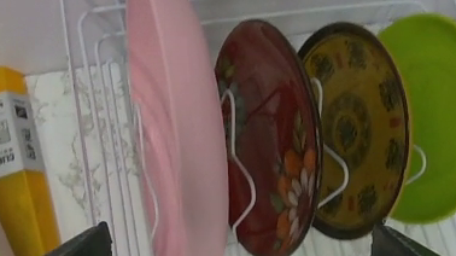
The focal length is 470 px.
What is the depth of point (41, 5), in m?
0.34
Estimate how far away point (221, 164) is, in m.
0.20
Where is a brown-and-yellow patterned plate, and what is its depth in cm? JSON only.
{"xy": [366, 120], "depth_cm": 31.6}
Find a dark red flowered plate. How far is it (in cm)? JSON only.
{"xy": [259, 68], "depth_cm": 28.8}
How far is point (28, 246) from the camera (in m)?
0.35
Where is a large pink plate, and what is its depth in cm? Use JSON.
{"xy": [170, 68], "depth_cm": 18.8}
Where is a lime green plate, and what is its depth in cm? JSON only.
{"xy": [444, 65], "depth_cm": 32.6}
